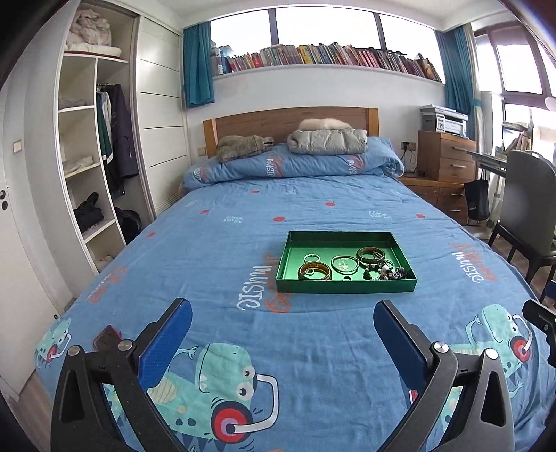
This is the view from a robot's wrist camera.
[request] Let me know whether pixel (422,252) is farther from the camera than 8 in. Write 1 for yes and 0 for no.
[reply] 1
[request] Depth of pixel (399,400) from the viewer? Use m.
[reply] 0.203 m
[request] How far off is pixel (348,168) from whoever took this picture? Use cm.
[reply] 132.0 cm
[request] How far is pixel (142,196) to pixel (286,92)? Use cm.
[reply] 144.8 cm
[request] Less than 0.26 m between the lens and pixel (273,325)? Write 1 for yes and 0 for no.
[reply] 0
